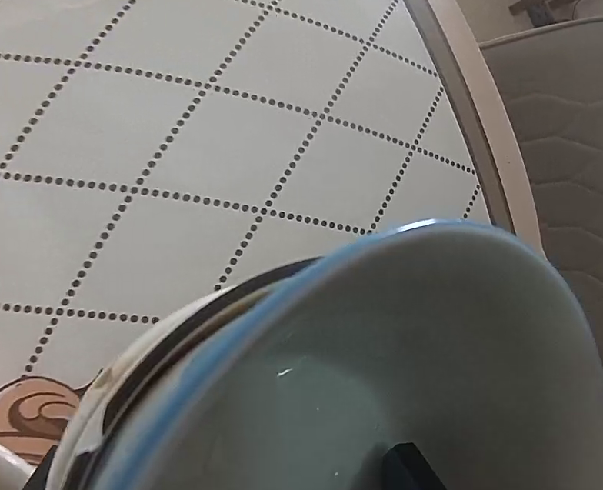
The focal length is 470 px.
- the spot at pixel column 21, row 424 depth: 0.169m
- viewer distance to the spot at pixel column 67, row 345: 0.182m
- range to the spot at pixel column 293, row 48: 0.239m
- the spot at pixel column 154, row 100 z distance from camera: 0.204m
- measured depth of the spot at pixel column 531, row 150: 0.492m
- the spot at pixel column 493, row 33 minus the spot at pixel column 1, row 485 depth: 1.318m
